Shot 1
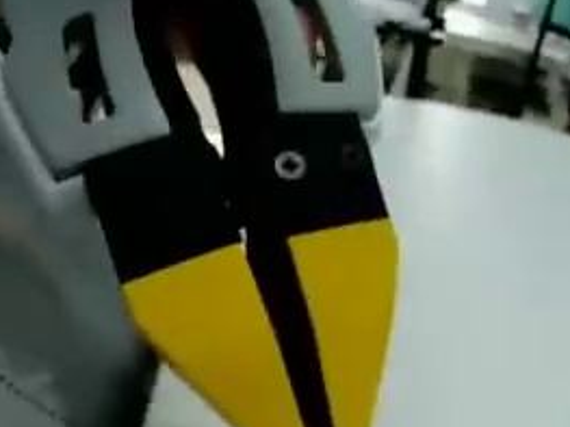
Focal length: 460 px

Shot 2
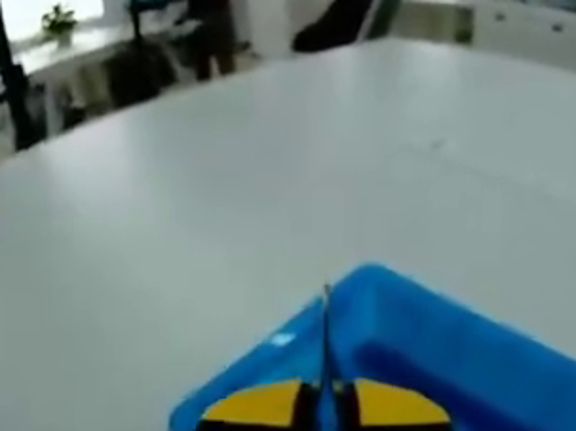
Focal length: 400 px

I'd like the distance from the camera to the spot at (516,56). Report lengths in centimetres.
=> 205.7 cm.
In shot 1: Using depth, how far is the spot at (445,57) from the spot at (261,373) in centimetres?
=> 288.6 cm.
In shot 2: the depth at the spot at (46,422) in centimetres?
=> 18.2 cm.
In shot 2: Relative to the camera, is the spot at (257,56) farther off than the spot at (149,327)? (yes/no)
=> Yes.
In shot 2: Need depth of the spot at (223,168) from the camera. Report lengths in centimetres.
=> 42.4 cm.
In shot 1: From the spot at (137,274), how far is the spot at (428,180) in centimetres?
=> 39.0 cm.
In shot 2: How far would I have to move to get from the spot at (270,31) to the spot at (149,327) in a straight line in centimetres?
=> 393.1 cm.
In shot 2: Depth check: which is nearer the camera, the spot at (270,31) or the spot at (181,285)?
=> The spot at (181,285).
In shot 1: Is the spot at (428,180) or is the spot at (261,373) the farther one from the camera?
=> The spot at (428,180).
